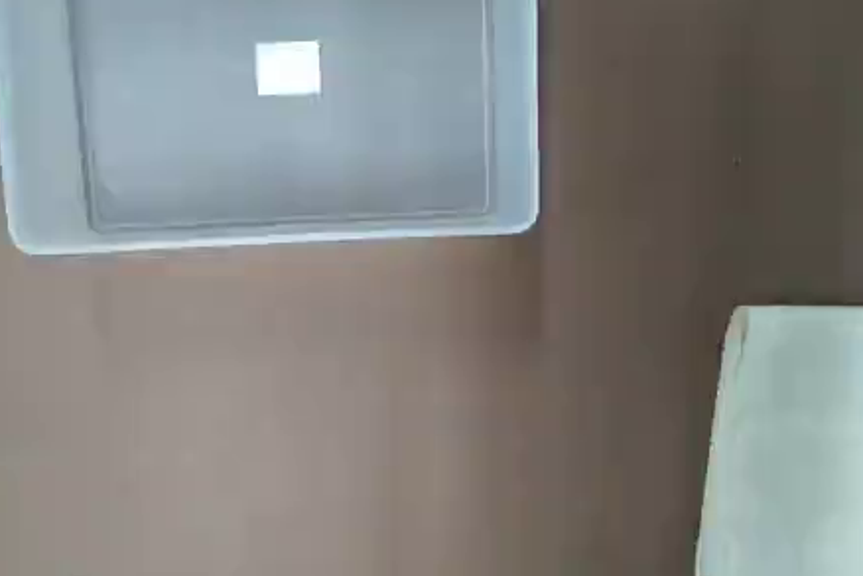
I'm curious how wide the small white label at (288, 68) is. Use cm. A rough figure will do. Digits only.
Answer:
5
